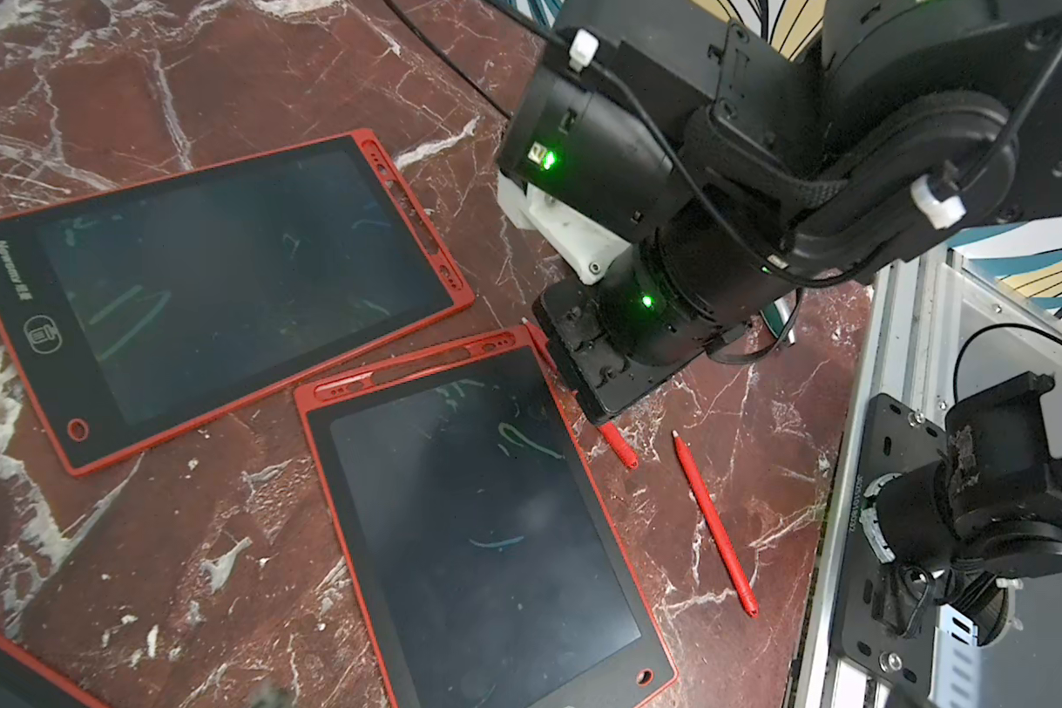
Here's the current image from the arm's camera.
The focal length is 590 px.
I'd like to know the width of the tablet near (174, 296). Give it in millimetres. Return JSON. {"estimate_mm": 142}
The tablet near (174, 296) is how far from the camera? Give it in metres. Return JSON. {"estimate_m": 0.323}
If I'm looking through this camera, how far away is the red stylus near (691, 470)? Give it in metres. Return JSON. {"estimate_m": 0.391}
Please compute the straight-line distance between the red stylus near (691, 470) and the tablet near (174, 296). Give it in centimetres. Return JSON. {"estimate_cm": 32.1}
